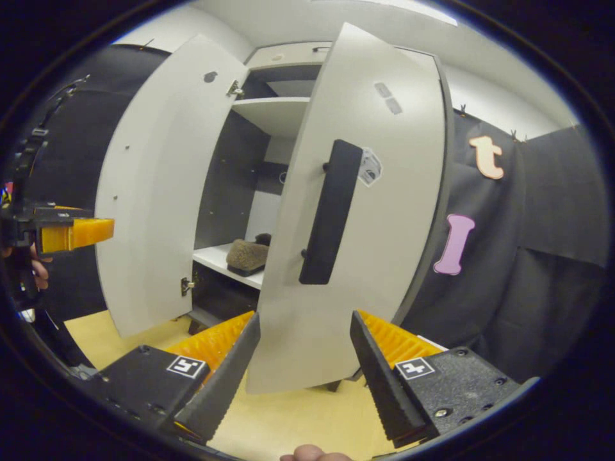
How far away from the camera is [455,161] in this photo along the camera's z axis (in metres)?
0.687

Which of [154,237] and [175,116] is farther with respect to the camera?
[154,237]

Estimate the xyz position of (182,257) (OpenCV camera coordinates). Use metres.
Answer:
(-0.301, 0.071, 0.428)

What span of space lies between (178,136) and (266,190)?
402 millimetres

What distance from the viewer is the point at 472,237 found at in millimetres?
683

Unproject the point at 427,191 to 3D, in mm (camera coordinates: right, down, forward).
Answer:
(178, -67, 262)

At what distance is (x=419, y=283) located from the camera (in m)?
0.308

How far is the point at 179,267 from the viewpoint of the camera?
16.73 inches

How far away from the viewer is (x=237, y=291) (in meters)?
0.663

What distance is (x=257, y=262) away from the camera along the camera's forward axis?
440 millimetres

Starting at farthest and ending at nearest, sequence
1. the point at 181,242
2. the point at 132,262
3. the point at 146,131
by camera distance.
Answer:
the point at 181,242 > the point at 132,262 > the point at 146,131

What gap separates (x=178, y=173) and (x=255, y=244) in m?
0.247

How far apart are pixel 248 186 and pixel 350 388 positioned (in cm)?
79.6

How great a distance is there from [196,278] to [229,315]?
0.163 m

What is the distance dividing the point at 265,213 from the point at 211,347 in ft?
2.086

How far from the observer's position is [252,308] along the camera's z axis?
0.596 m

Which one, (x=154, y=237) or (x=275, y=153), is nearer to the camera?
(x=154, y=237)

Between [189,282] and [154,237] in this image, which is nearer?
[154,237]

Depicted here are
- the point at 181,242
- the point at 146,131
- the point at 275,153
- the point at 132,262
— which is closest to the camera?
the point at 146,131

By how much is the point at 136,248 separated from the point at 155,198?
118 millimetres

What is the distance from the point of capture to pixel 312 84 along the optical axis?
1.487 ft

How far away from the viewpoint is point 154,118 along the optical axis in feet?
0.758

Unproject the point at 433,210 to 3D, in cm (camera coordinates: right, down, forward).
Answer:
(20.1, -3.8, 28.4)
